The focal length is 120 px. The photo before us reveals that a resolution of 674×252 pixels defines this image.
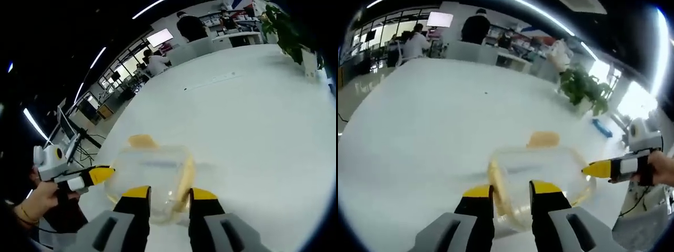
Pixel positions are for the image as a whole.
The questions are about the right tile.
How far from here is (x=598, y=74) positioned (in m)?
3.41

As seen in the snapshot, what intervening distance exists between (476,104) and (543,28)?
15.421 feet

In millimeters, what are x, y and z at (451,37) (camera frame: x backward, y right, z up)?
(-2489, -1585, 2502)

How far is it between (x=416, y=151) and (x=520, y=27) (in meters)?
4.84

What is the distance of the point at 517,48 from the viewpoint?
3.71 meters

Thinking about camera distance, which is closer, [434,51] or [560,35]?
[434,51]

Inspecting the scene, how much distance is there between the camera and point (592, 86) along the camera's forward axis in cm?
52.8

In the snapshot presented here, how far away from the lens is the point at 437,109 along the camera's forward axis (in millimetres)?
301

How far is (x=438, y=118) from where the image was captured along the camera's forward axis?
274mm

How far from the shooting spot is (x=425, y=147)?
19.8 centimetres

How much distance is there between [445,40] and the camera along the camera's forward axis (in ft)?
7.99

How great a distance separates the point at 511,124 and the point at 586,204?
29.8 centimetres

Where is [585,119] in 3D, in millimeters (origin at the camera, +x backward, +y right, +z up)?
(-652, 509, 46)

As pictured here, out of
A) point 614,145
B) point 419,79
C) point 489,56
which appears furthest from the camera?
point 489,56

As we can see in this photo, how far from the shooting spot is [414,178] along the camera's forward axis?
0.469 feet

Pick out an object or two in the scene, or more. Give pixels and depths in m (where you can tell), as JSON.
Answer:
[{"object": "white table", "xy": [422, 127], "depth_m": 0.233}, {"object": "potted plant", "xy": [585, 90], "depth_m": 0.542}, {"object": "clear plastic container", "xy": [539, 173]}]

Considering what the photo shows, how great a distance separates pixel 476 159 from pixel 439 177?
0.08 metres

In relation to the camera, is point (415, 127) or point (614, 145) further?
point (614, 145)
